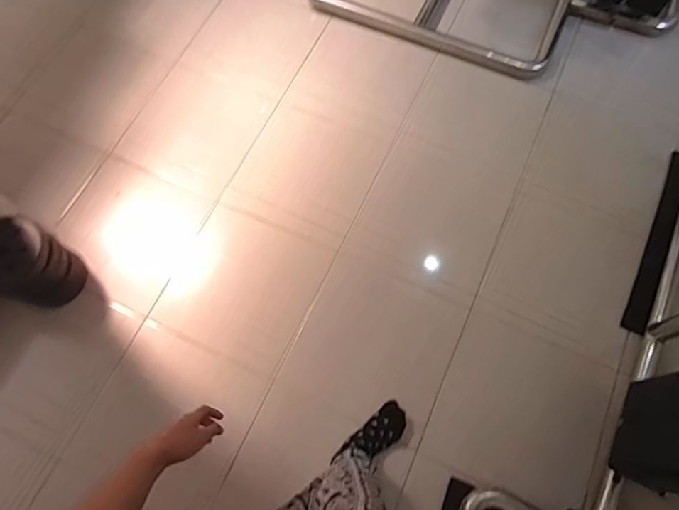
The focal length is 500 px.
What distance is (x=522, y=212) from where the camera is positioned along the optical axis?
145.7cm

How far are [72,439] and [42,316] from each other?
323 mm

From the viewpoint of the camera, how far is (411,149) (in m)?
1.556

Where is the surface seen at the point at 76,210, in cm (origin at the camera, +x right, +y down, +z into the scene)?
(-78.6, -13.2, 148.2)

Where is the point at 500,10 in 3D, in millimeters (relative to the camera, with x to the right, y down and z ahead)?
(557, -846, 1723)

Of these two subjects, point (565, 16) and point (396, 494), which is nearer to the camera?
point (396, 494)

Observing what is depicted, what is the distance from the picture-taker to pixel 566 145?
1545mm

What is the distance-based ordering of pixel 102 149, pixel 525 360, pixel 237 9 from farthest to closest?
pixel 237 9 → pixel 102 149 → pixel 525 360

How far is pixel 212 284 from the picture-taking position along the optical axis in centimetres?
141.1

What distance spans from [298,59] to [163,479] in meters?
1.309

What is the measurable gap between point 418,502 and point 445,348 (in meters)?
0.374

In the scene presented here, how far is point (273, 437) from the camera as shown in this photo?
123.5cm

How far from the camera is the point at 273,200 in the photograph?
1.487 metres

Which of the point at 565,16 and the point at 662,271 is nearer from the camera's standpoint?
the point at 662,271

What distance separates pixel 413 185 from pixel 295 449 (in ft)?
2.662

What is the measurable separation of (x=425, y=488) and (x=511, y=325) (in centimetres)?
46.8

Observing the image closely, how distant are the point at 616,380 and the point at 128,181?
147.9 centimetres

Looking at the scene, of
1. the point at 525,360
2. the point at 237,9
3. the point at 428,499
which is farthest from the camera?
the point at 237,9

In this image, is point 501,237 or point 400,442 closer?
point 400,442

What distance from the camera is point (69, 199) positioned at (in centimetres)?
149.0

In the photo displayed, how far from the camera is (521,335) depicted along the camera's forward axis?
132.2 cm

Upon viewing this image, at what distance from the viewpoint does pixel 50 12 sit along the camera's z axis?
65.27 inches

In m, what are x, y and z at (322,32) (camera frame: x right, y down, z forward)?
(-0.058, -0.767, 1.714)
